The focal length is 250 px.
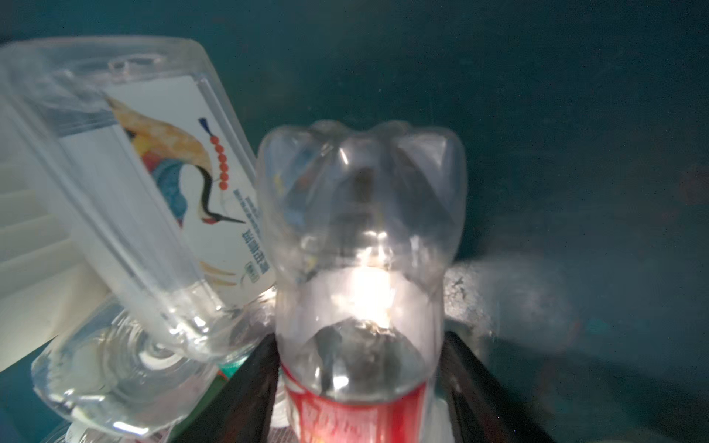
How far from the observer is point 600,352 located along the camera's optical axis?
0.105 metres

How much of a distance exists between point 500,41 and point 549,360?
125mm

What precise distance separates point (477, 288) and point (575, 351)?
0.157 ft

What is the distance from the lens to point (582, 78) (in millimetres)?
81

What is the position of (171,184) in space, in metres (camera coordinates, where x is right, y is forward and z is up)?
(-0.059, 0.080, 0.008)

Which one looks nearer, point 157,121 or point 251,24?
point 157,121

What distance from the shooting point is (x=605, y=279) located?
0.097 meters

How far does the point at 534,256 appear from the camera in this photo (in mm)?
101

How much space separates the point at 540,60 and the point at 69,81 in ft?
0.452

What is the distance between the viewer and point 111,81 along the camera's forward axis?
0.070m

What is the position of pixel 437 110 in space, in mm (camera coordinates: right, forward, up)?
(32, 94, 36)

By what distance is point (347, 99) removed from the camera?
102mm

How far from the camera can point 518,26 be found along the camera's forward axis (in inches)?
3.20

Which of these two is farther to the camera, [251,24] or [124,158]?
[251,24]

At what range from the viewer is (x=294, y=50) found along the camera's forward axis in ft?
0.333

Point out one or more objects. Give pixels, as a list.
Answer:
- clear crane-labelled bottle (153, 184)

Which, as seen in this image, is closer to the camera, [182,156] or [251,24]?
[182,156]

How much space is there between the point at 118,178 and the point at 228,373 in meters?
0.108
